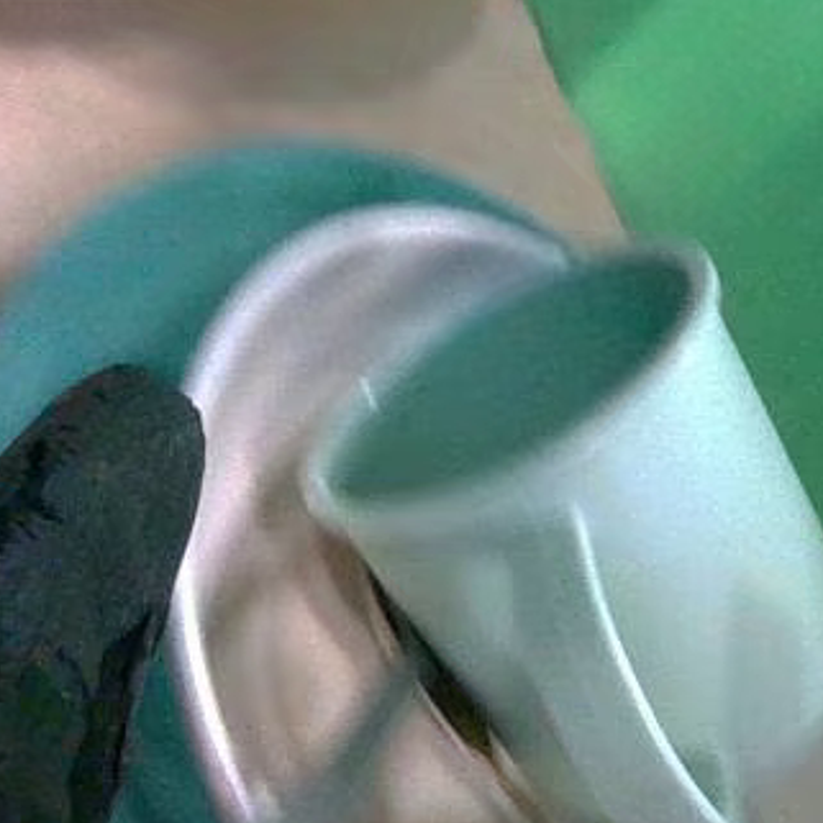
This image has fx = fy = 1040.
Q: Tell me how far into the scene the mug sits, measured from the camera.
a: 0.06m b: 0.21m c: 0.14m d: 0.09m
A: c
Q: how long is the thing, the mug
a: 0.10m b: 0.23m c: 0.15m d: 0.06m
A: a
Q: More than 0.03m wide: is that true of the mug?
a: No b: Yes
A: b
